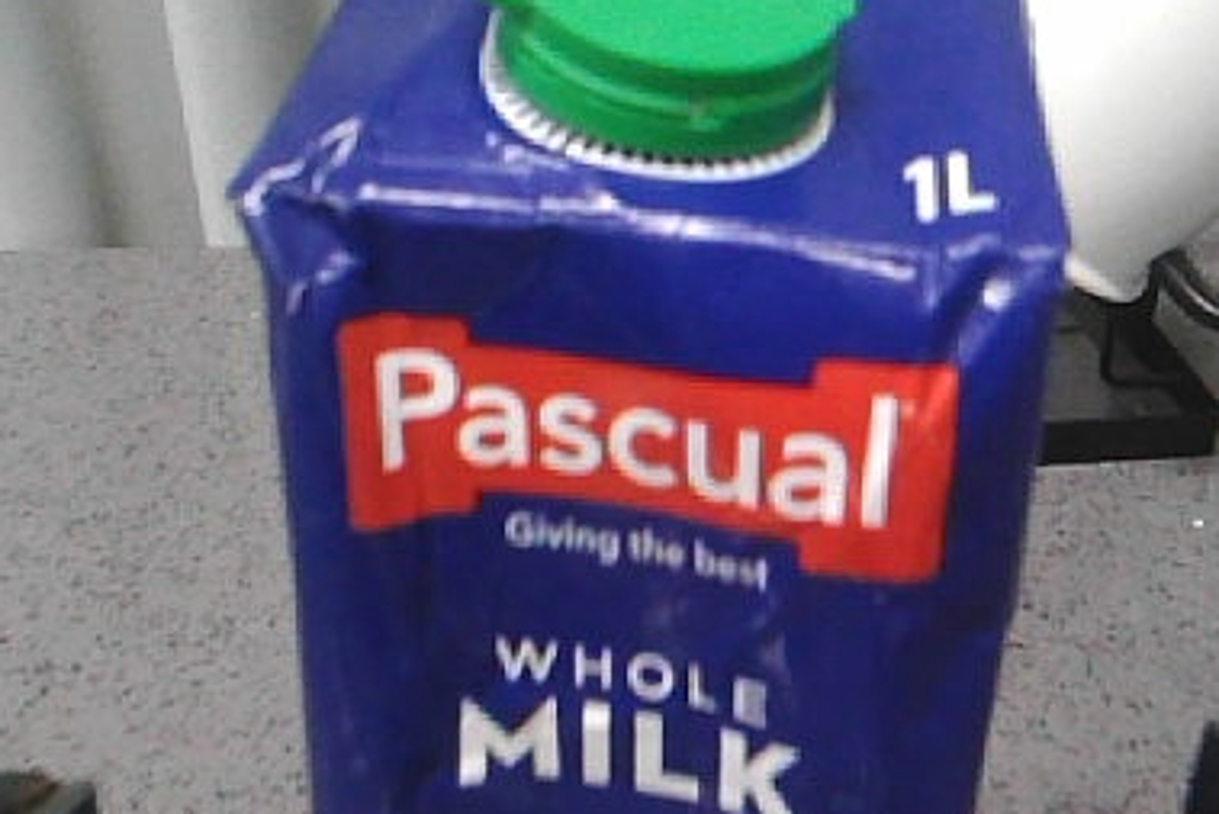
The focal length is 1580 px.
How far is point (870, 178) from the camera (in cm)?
13.8
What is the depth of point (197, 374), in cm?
50.9
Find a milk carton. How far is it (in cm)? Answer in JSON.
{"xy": [654, 217], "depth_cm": 13.3}
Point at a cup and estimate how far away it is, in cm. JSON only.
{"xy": [1204, 24], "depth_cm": 36.0}
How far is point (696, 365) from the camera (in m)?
0.137
